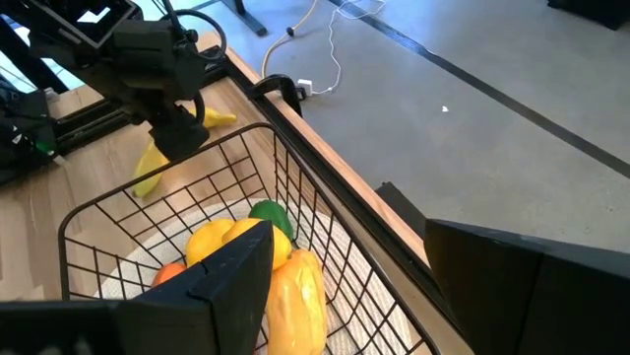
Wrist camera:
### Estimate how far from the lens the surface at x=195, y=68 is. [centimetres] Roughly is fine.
35 cm

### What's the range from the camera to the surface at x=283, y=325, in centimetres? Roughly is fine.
29 cm

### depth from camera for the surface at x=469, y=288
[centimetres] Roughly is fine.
8 cm

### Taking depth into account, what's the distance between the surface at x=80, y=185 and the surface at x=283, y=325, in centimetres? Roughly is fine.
41 cm

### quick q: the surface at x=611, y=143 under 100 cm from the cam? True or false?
false

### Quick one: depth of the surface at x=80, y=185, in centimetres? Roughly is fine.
48 cm

